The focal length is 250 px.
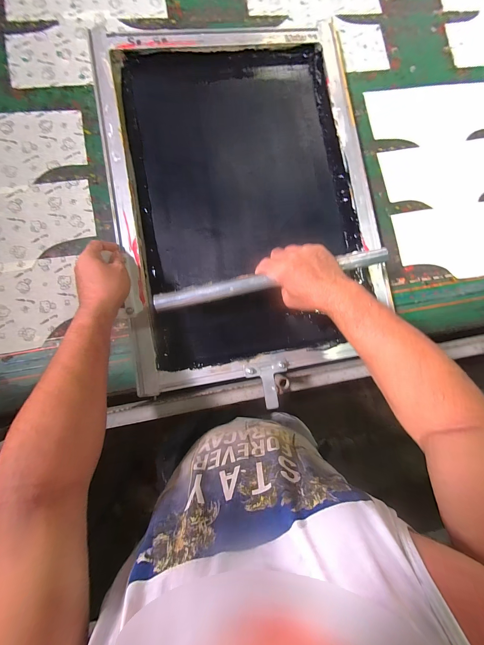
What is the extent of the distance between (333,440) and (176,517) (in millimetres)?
517

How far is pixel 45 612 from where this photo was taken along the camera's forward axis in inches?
7.53

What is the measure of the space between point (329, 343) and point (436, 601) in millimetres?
380

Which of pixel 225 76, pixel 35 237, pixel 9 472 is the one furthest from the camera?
pixel 225 76

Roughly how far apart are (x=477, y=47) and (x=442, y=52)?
0.085 meters

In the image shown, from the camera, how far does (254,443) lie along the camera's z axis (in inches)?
15.06

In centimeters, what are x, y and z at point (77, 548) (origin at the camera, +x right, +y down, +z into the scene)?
(-15.7, 21.6, 24.3)

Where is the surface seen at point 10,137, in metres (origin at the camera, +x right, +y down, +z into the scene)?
(-0.473, -0.379, 0.512)

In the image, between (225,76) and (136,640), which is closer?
(136,640)

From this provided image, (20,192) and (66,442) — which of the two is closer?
(66,442)

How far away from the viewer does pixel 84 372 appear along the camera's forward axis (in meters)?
0.327

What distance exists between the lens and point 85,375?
12.89 inches

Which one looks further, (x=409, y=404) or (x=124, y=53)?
(x=124, y=53)

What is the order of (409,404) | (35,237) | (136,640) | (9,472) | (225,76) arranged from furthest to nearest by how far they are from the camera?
(225,76), (35,237), (409,404), (9,472), (136,640)

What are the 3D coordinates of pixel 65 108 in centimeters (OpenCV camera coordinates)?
(-36.9, -44.8, 52.4)

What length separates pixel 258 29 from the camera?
565 mm

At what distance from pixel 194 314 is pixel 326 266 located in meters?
0.266

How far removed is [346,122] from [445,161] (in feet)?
0.906

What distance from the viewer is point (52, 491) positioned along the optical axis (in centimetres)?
25.6

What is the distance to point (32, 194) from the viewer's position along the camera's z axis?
505mm

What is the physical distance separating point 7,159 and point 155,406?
22.99 inches

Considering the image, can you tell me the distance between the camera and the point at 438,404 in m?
0.291

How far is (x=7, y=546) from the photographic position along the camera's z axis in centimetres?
21.4
